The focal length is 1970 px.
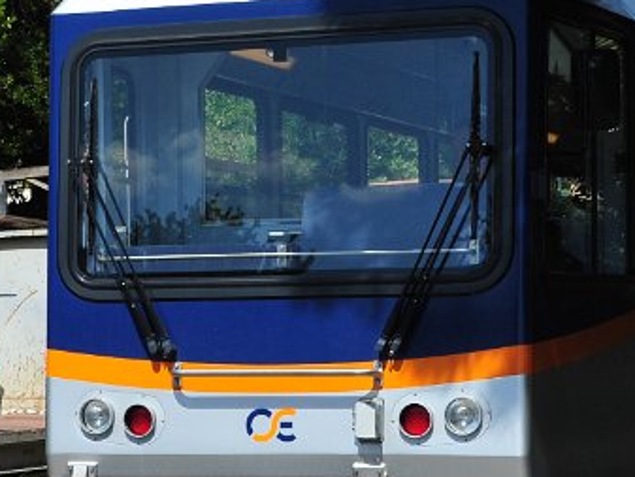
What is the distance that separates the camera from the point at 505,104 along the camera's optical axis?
7942mm

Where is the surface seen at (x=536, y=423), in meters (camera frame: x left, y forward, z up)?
(-0.87, 7.86, -0.73)

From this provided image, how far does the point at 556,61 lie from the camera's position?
26.9ft

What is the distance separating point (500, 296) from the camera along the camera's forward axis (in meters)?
7.84

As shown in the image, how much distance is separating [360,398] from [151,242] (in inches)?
44.9

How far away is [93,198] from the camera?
8392 millimetres

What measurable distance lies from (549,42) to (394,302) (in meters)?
1.24

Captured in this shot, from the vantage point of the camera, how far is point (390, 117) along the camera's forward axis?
8047mm

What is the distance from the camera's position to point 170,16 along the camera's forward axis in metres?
8.38

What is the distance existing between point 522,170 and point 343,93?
31.7 inches

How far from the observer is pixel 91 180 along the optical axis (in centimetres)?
839

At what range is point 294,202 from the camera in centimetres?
817

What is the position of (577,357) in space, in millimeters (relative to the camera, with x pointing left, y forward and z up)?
(-1086, 8291, -498)

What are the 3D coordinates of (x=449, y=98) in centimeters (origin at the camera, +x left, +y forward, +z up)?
(-53, 803, 56)

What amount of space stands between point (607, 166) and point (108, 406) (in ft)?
7.87

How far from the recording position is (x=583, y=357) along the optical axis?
8.35m

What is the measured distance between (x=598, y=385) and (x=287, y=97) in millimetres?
1846

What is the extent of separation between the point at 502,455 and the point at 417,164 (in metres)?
1.22
